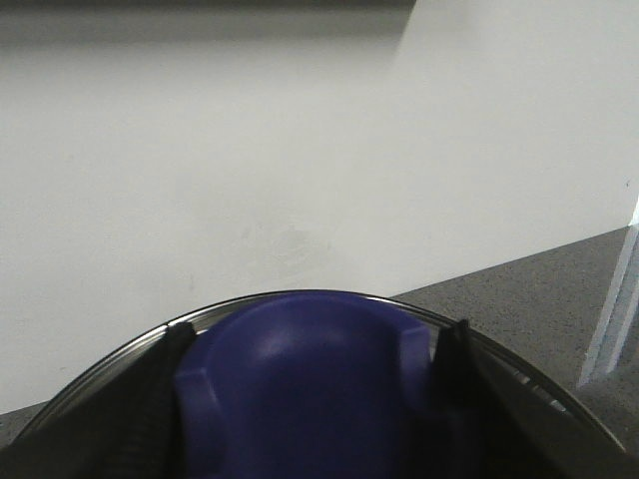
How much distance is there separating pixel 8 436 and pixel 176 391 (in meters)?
0.339

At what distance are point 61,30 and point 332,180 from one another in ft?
0.723

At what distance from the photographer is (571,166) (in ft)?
1.819

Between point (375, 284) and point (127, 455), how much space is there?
42.6 centimetres

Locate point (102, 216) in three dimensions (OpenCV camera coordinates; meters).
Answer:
(-0.150, -0.003, 0.340)

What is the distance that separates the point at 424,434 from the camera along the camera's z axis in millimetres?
93

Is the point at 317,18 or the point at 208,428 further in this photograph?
the point at 317,18

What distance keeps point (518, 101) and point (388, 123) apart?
15.0 centimetres

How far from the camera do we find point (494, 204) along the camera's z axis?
522 mm

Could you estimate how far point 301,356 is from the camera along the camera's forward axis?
4.14 inches

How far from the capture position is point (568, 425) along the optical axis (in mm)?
72

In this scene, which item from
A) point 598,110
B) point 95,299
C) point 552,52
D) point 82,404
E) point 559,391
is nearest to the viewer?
point 82,404

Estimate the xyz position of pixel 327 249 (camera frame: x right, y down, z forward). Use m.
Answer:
(0.007, 0.027, 0.443)

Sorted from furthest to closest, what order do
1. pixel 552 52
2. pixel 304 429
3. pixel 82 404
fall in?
pixel 552 52 → pixel 304 429 → pixel 82 404

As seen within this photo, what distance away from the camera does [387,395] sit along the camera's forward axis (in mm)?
100

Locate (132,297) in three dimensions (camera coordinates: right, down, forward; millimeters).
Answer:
(-141, 59, 373)

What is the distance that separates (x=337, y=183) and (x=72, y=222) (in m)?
0.205

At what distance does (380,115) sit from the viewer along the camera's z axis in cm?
41.8

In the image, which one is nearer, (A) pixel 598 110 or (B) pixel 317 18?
(B) pixel 317 18

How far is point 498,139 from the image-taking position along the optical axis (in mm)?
490

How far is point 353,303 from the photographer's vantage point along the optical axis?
11.0cm

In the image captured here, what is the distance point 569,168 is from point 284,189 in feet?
1.135

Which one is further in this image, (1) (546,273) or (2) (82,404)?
(1) (546,273)
